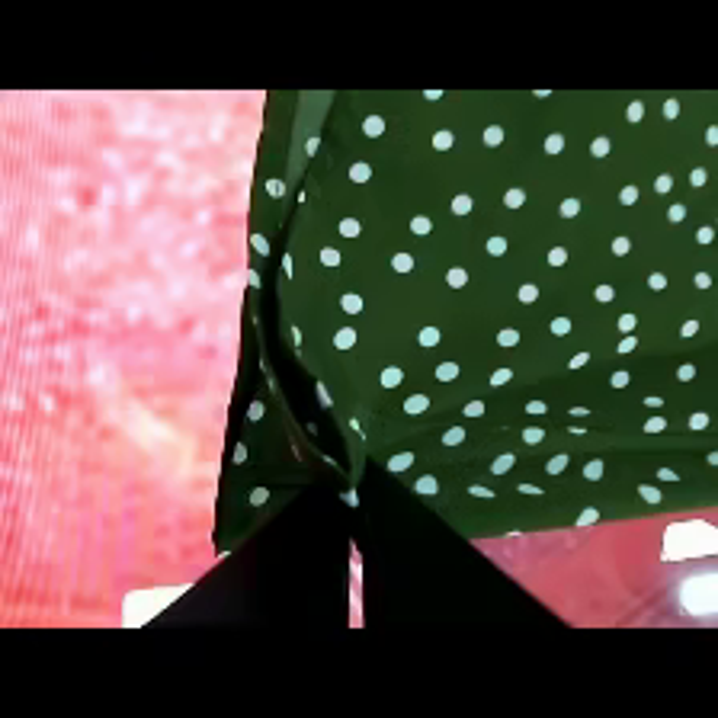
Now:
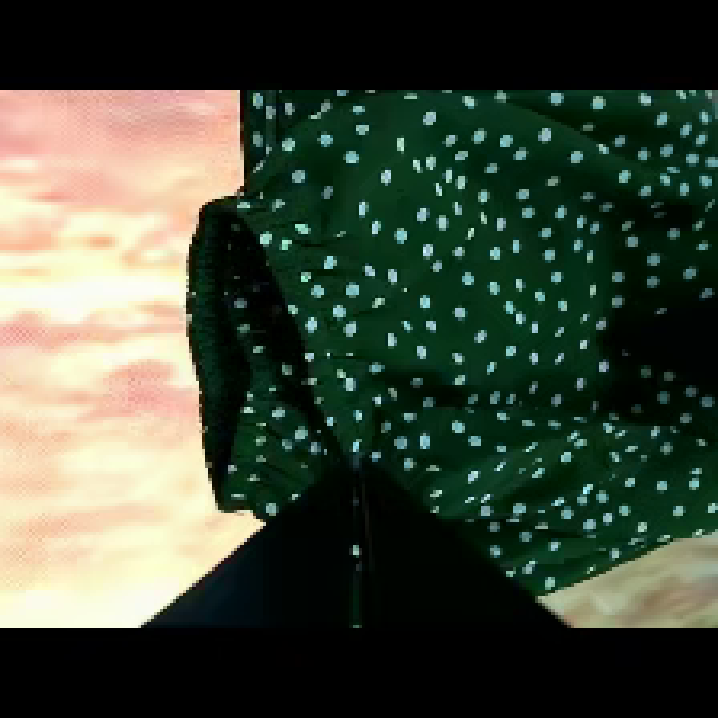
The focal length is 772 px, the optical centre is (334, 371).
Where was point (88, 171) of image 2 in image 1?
out of view
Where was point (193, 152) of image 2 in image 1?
out of view
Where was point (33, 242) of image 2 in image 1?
out of view
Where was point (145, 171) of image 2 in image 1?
out of view
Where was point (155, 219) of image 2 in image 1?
out of view
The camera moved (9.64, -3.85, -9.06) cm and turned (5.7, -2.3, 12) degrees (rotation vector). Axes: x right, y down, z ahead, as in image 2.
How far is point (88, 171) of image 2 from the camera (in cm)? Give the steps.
Same point in image 1: out of view, so can't triangulate
Depth ≈ 26.8 cm
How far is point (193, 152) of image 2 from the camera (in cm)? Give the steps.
Same point in image 1: out of view, so can't triangulate
Depth ≈ 27.8 cm
